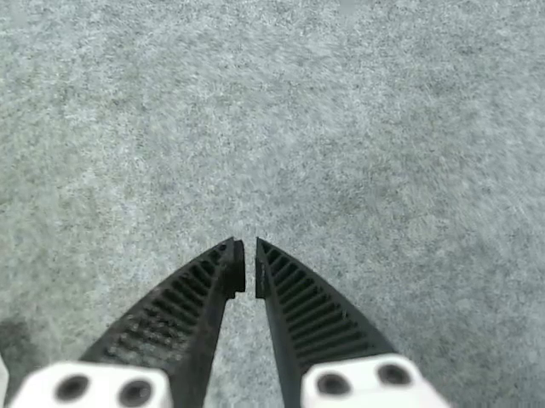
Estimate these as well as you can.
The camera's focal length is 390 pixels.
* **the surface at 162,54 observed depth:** 22.3 cm
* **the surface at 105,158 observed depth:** 21.1 cm
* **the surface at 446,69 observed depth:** 20.2 cm
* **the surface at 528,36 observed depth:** 20.1 cm
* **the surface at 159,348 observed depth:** 8.4 cm
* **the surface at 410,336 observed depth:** 17.4 cm
